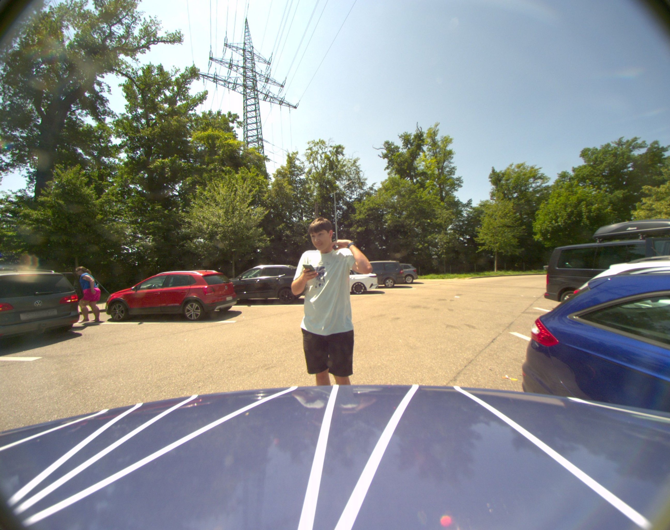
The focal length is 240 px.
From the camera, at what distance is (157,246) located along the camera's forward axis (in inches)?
786

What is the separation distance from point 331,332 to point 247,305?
9134mm

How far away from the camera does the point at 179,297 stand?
6852 mm

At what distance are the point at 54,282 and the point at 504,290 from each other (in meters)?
17.5

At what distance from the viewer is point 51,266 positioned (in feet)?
51.8

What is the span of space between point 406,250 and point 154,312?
95.3 feet

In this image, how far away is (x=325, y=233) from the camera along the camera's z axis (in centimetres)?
2858

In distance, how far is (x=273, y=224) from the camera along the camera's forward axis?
25795 mm

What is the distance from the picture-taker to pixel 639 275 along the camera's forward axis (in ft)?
10.7

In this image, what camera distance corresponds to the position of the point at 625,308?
1.43 meters

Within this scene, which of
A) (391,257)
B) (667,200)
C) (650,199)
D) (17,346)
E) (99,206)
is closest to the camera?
(17,346)

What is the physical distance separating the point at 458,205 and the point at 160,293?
122 feet

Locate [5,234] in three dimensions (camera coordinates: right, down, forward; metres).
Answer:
(-26.13, -2.59, 18.57)

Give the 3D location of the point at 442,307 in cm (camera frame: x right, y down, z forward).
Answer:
(392, 146, 864)

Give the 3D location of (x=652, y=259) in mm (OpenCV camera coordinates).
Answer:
(5870, -146, 4372)

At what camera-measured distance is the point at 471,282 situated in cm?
1773

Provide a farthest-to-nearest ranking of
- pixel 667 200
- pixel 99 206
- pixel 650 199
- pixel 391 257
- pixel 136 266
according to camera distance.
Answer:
pixel 391 257 > pixel 136 266 > pixel 650 199 > pixel 667 200 > pixel 99 206

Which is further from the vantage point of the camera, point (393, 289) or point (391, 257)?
point (391, 257)

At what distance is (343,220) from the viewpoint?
95.1ft

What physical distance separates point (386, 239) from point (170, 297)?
83.1 ft

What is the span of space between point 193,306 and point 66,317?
2.62m

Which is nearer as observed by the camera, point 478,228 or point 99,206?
point 99,206
